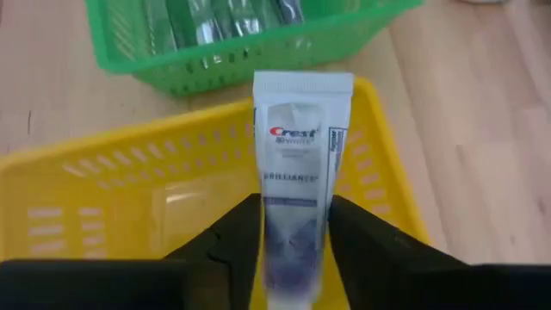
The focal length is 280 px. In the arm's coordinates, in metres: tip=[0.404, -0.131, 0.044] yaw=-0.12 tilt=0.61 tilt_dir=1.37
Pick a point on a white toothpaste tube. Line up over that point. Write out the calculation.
White toothpaste tube: at (297, 164)
Where the gripper would land: (299, 203)
Offset right in the picture ~ -0.004 m
Offset up in the picture ~ 0.011 m
Picture right, in the arm's axes = (cos(yaw), sin(yaw)) = (cos(-0.12), sin(-0.12)) = (0.993, -0.120)
Picture up, in the arm's axes = (-sin(yaw), cos(yaw)) = (0.120, 0.993)
Move = offset right * picture right + offset up * picture up = -0.004 * (0.993, -0.120) + 0.011 * (0.120, 0.993) = (-0.003, 0.011) m
New position = tip + move = (0.404, -0.131) + (-0.003, 0.011) = (0.401, -0.120) m
Length of the move = sqrt((-0.003)**2 + 0.011**2) = 0.011 m
Lined up before moving (within 0.02 m)? 0.011 < 0.02, so yes
